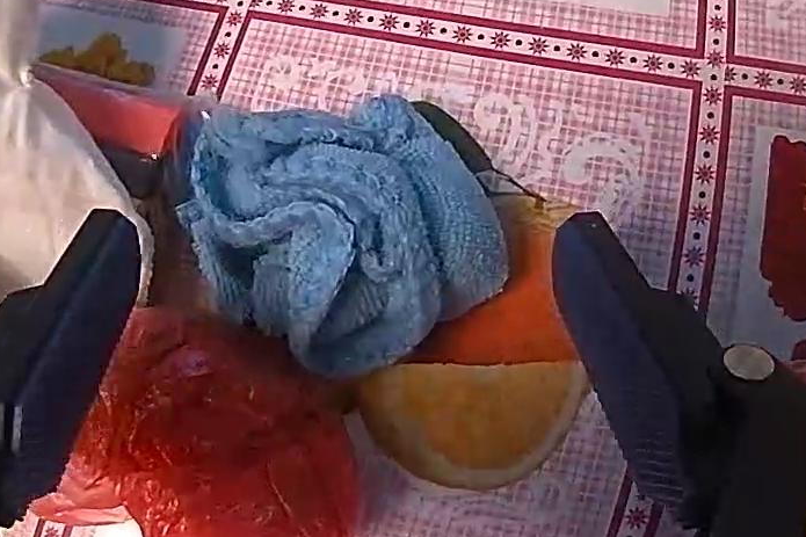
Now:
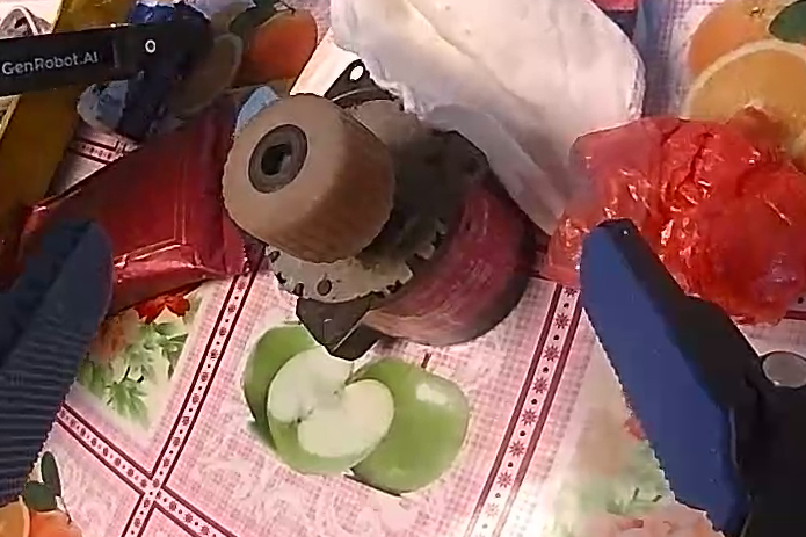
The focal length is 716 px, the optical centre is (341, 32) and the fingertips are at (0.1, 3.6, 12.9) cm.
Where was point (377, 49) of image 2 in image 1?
out of view
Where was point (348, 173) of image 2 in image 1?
out of view
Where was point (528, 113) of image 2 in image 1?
[5, 279]
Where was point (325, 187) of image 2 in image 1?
out of view
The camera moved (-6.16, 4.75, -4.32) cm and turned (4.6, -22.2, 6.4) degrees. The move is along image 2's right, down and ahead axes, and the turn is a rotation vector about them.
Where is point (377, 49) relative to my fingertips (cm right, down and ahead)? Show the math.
Same point in image 1: out of view, so can't triangulate
Depth by eye ≈ 20.2 cm
Right of the camera = (x − centre x) × depth / focal length = (377 − 341) × 20.2 / 716 = 1.0 cm
Down from the camera = (y − centre y) × depth / focal length = (49 − 32) × 20.2 / 716 = 0.5 cm
Offset = (right, down, depth) − fingertips = (1.0, 0.5, 20.2) − (0.1, 3.6, 12.9) = (0.9, -3.1, 7.3) cm
Between the fingers? no
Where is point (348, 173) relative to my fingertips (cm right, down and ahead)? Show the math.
Same point in image 1: out of view, so can't triangulate
Depth by eye ≈ 14.0 cm
Right of the camera = (x − centre x) × depth / focal length = (348 − 341) × 14.0 / 716 = 0.1 cm
Down from the camera = (y − centre y) × depth / focal length = (173 − 32) × 14.0 / 716 = 2.8 cm
Offset = (right, down, depth) − fingertips = (0.1, 2.8, 14.0) − (0.1, 3.6, 12.9) = (0.0, -0.8, 1.1) cm
Between the fingers? maybe
